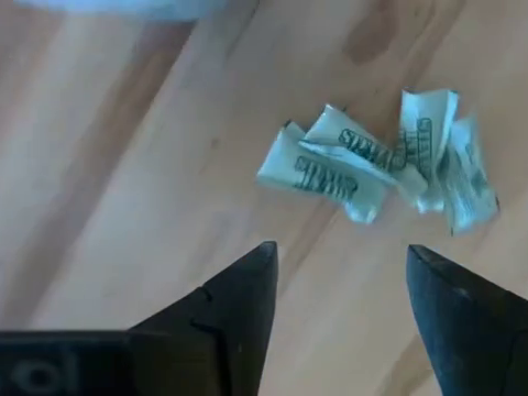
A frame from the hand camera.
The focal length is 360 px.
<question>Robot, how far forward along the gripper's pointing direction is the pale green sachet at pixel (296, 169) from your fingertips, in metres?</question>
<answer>0.068 m</answer>
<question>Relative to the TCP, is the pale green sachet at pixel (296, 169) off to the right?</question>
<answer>no</answer>
